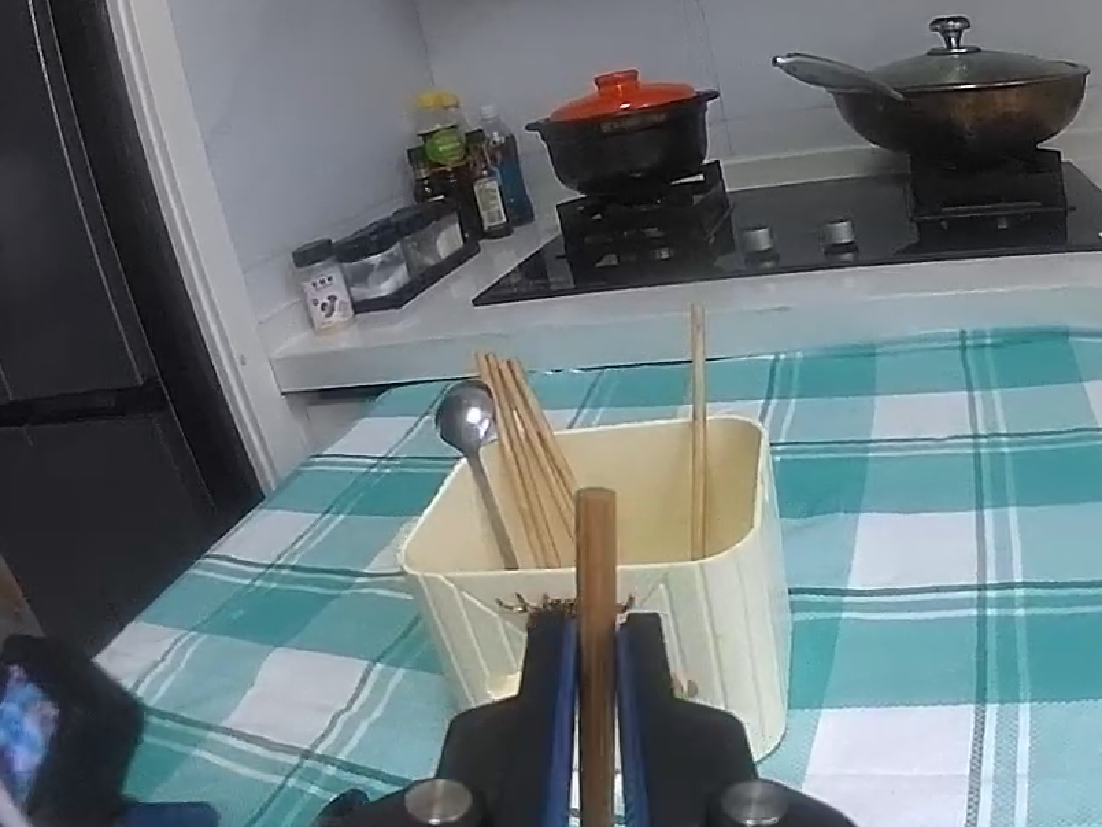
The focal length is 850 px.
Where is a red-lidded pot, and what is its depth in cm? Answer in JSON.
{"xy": [622, 140], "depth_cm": 96.2}
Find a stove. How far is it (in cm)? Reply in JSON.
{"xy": [1012, 207], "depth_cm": 82.4}
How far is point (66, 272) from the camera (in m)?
0.97
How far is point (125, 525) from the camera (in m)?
1.16
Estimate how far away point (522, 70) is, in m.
1.30
